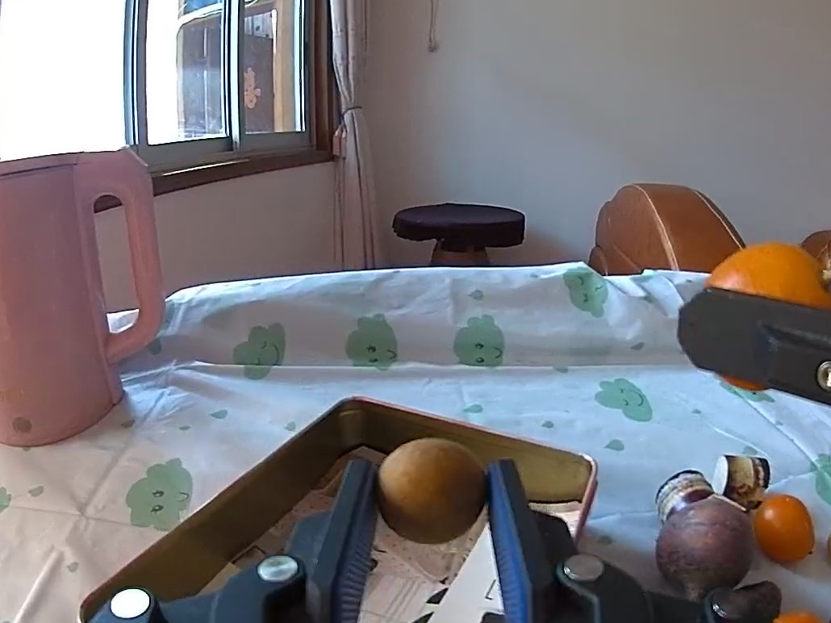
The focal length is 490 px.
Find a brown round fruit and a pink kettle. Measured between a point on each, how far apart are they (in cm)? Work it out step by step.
Brown round fruit: pixel (429, 481), depth ~ 10.8 cm
Pink kettle: pixel (43, 349), depth ~ 28.5 cm
Offset across the image ~ 28.9 cm
Depth offset = 28.5 - 10.8 = 17.7 cm
Total distance = sqrt(offset across the image**2 + depth offset**2) = sqrt(28.9**2 + 17.7**2) = 33.9 cm
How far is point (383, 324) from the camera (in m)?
0.426
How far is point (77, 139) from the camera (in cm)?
98.3
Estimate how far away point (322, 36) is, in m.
1.991
